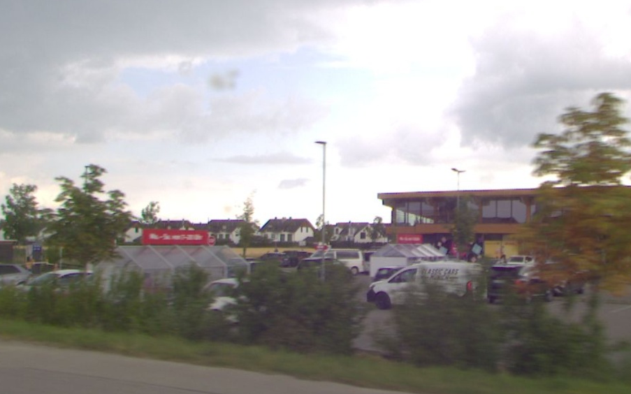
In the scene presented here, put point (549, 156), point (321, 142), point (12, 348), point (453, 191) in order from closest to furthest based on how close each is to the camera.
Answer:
1. point (12, 348)
2. point (549, 156)
3. point (321, 142)
4. point (453, 191)

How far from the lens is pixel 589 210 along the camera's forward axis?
1093 cm

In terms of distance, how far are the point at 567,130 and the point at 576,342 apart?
381 centimetres

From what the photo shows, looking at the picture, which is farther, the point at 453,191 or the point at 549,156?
the point at 453,191

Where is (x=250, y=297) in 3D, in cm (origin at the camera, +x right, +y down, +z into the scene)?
(-122, 187, 1343)

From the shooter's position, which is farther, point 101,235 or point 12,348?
point 101,235

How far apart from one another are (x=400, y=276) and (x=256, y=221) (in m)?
18.1

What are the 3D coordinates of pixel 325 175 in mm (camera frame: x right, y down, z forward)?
(686, -1217, 40604)

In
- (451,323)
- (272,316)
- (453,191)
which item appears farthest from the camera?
(453,191)

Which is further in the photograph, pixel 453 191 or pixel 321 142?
pixel 453 191

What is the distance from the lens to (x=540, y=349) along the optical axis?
10.8m

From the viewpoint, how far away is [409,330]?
34.5 feet

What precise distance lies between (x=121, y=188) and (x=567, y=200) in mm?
13627

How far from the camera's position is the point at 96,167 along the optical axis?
20.9 metres

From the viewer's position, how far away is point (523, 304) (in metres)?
12.6

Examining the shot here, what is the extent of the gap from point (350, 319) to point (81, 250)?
8.91 m

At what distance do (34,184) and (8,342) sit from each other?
57737mm

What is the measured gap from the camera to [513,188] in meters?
72.1

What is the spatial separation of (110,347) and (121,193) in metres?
10.7

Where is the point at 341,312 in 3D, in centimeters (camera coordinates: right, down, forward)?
(57, 231, 1424)

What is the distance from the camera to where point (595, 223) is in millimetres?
11246

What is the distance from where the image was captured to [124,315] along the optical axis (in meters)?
16.7

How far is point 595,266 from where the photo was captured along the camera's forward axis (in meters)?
11.3
